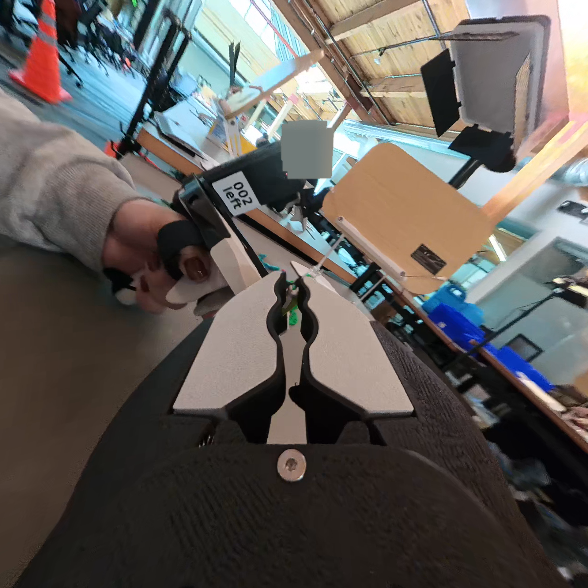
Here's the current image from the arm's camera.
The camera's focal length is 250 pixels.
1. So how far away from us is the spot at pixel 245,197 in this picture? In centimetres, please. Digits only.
23.2
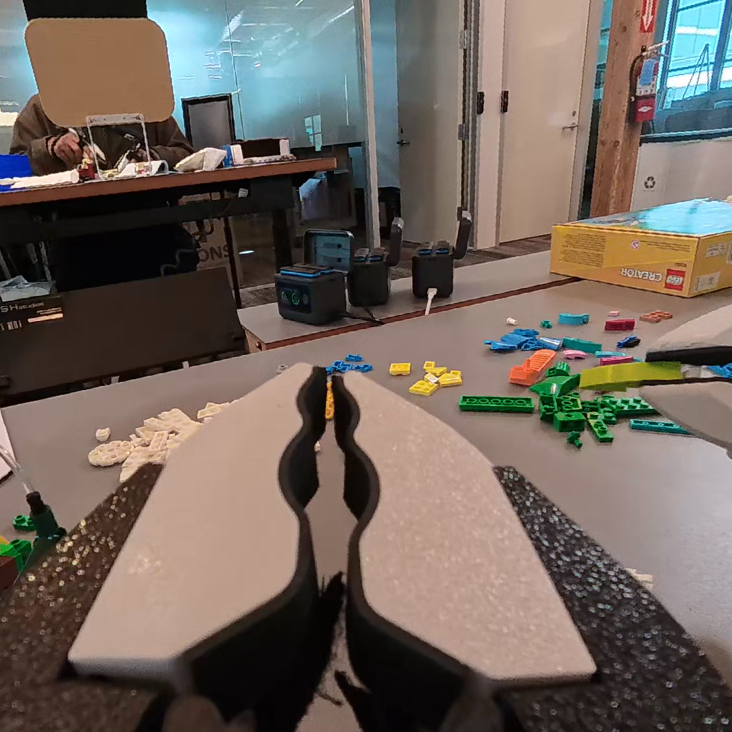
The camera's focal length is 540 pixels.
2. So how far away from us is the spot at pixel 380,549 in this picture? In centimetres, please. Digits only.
7.7
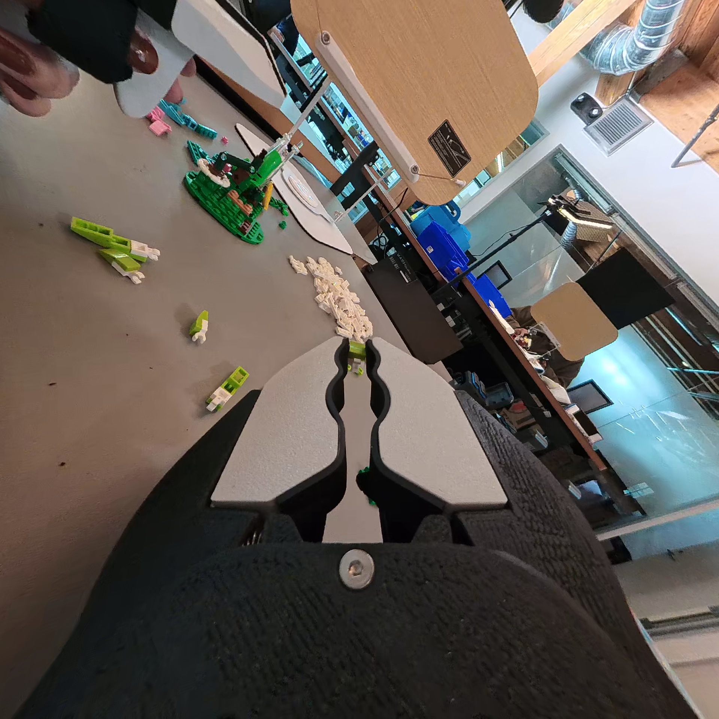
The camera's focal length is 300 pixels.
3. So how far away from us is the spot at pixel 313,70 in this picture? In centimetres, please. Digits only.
261.9
